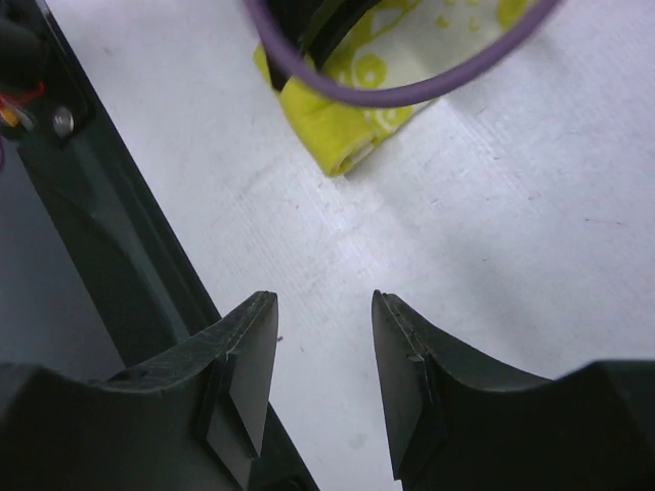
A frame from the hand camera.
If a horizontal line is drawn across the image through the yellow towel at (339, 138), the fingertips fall below it.
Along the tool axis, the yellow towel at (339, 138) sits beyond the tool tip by 6 in.
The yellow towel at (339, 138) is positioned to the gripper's right.
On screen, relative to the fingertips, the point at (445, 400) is lower.
